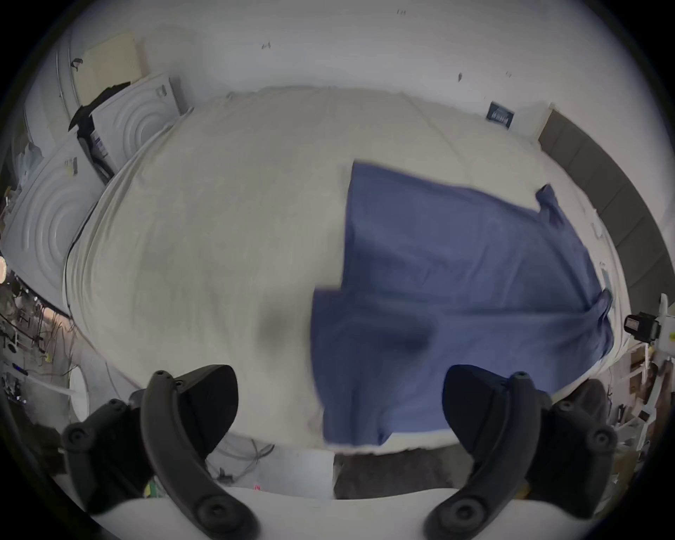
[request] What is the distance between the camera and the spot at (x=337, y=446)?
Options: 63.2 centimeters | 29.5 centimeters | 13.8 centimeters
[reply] 13.8 centimeters
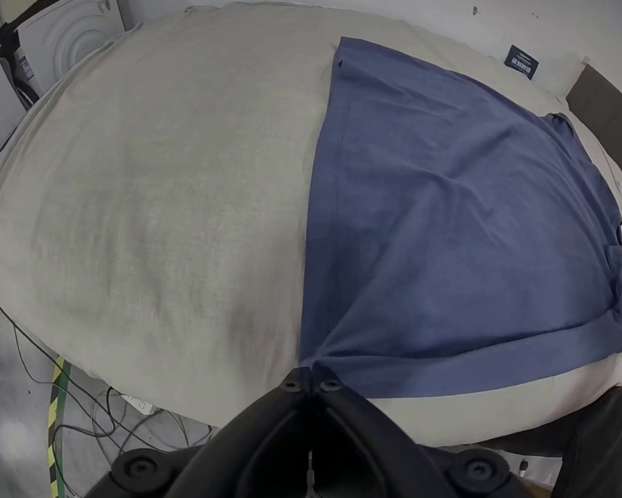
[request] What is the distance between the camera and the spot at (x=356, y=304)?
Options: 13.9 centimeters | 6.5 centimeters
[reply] 13.9 centimeters
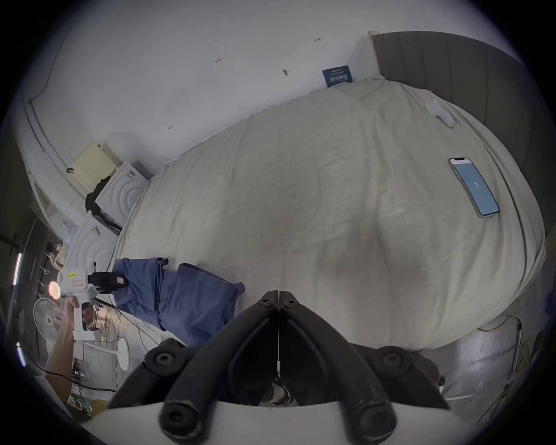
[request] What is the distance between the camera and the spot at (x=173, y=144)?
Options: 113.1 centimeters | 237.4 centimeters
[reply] 113.1 centimeters
